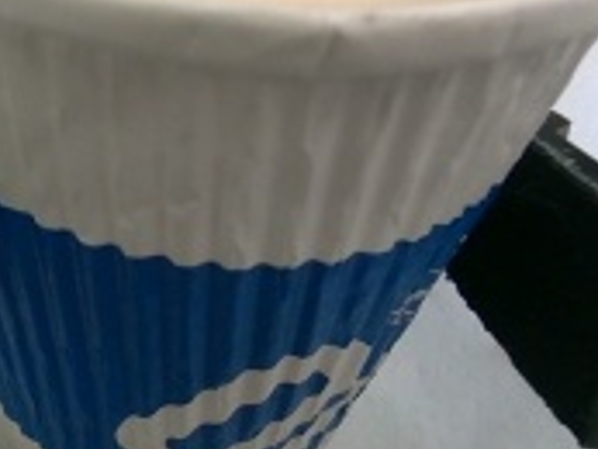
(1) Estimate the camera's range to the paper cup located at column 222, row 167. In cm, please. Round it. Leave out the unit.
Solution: 5
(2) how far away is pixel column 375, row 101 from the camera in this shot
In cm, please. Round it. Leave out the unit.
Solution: 5
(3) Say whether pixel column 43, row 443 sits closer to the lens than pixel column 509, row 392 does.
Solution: Yes
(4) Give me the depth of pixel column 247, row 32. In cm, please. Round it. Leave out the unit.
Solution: 4
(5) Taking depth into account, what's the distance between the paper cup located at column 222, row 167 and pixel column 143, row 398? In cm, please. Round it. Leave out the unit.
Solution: 3
